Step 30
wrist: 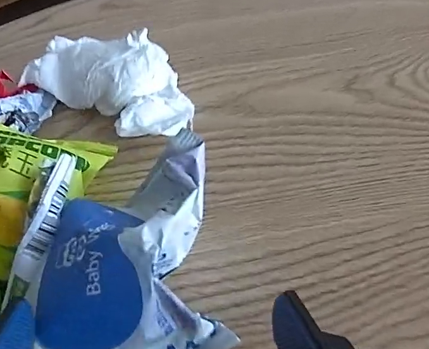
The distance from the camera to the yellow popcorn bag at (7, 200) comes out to fourteen centimetres.
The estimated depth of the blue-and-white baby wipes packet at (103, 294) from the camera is eleven centimetres.
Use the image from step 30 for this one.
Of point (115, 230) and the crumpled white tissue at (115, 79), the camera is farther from the crumpled white tissue at (115, 79).
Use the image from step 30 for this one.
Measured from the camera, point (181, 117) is twenty centimetres away.
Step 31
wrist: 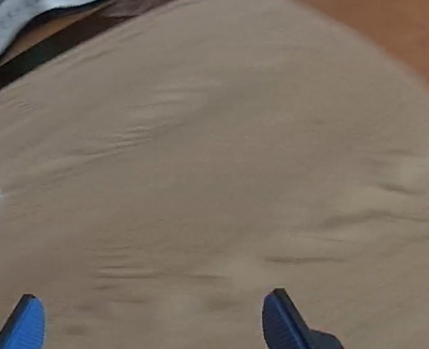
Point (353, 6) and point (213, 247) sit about one hundred twenty-three centimetres from each other.
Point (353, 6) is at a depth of one hundred eighteen centimetres.
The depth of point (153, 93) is thirty-five centimetres.
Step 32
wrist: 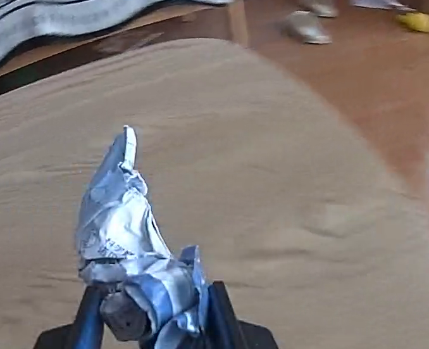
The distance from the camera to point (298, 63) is one hundred thirty-five centimetres.
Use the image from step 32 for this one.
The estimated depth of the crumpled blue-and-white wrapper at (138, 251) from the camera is thirteen centimetres.
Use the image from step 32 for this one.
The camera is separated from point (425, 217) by twenty-five centimetres.
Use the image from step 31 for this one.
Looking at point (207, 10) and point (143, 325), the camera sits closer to point (143, 325).
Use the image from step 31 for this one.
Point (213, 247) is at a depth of twenty-three centimetres.
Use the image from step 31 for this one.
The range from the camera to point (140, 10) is one hundred fifty-three centimetres.
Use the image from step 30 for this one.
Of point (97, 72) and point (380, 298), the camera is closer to point (380, 298).
